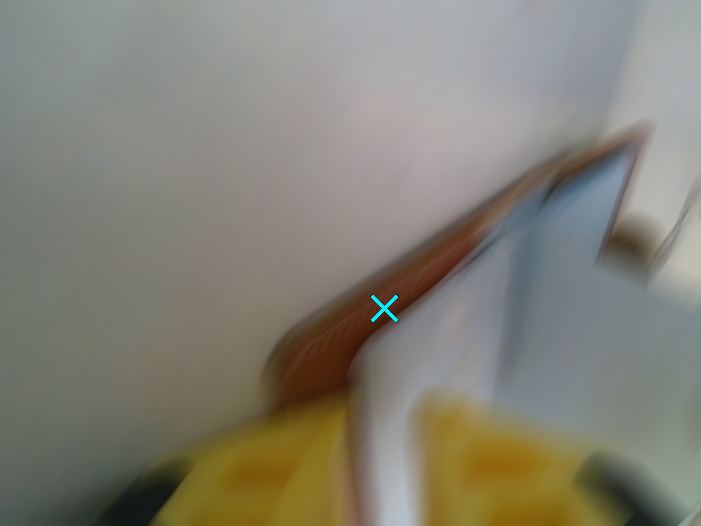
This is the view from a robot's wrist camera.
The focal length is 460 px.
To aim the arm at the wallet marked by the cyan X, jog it zero centimetres to the right and two centimetres up.
